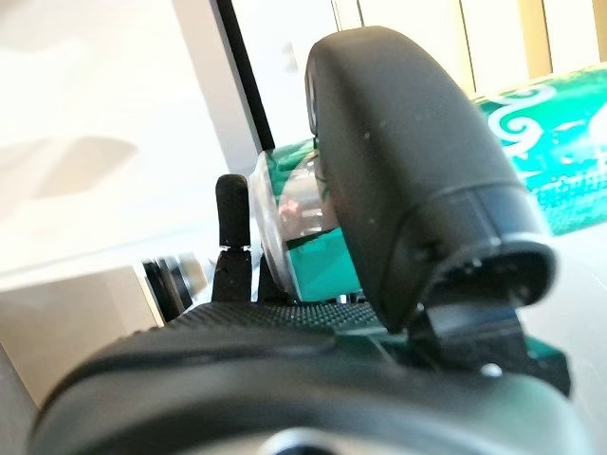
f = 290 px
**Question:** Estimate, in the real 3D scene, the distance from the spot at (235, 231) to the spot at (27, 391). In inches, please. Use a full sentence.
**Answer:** The direct distance between the spot at (235, 231) and the spot at (27, 391) works out to 29.5 inches.

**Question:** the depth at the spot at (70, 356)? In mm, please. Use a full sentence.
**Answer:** The spot at (70, 356) appears at a camera distance of 512 millimetres.

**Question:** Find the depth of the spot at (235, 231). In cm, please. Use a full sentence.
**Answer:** The spot at (235, 231) appears at a camera distance of 13.2 centimetres.

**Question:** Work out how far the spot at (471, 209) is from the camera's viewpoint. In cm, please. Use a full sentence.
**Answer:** In camera coordinates, the spot at (471, 209) has a depth of 4.3 centimetres.

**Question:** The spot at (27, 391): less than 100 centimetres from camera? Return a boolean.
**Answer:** true

